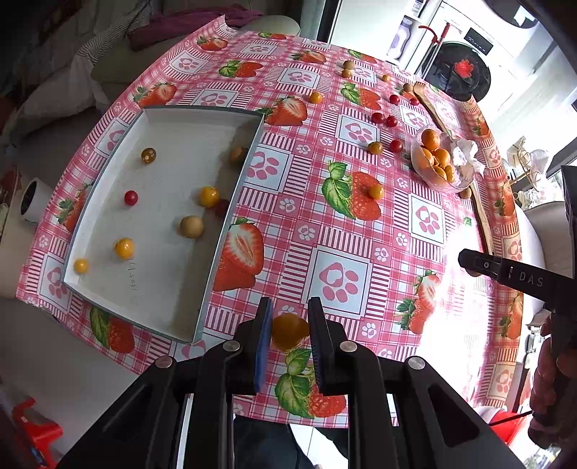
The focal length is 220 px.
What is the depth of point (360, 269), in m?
0.256
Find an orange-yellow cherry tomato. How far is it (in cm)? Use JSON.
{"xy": [289, 331], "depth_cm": 10.9}
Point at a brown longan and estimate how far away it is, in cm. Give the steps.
Location: (191, 226)
Edge pixels: (191, 215), (191, 239)
Apparent size = 239 − 215 = 24 px
True size ≈ 2.5 cm
Depth = focal length × true size / apparent size = 220 × 2.5 / 24 = 22.9 cm
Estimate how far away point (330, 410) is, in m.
0.201
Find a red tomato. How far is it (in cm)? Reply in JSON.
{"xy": [131, 197], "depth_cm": 22.4}
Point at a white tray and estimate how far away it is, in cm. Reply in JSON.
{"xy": [162, 289], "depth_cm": 21.8}
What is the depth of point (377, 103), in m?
0.357
